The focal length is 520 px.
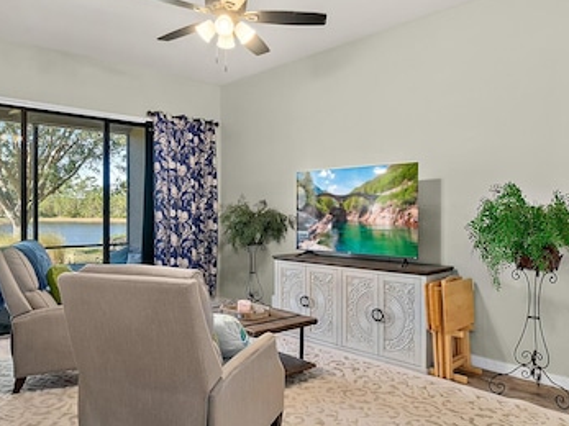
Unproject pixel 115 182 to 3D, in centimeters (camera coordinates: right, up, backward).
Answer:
(-184, 33, -577)

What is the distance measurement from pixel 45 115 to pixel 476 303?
4411mm

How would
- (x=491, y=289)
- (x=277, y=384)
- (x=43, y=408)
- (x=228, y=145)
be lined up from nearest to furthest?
1. (x=277, y=384)
2. (x=43, y=408)
3. (x=491, y=289)
4. (x=228, y=145)

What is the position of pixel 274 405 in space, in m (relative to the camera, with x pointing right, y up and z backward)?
(-0.04, -0.96, -2.55)

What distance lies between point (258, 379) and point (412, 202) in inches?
86.7

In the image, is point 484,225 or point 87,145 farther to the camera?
point 87,145

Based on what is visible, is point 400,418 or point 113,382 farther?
point 400,418

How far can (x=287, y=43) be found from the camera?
494 cm

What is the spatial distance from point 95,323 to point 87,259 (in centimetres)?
382

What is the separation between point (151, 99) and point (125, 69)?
40 cm

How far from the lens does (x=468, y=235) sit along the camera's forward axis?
3.93 m

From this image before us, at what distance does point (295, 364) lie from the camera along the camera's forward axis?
3657 millimetres

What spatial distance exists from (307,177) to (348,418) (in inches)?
101

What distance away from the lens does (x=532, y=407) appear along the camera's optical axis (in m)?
3.02

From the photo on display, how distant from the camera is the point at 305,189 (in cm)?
497

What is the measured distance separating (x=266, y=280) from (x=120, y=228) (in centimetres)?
172

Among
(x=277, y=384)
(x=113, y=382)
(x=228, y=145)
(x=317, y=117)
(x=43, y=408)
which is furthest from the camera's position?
(x=228, y=145)

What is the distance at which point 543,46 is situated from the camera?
11.6 ft

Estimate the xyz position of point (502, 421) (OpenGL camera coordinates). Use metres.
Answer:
(1.23, -1.18, -2.82)

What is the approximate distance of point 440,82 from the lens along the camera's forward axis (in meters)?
4.14

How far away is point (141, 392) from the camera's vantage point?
2.03 m

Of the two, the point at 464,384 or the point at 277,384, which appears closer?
the point at 277,384

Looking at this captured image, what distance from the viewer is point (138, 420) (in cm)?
206
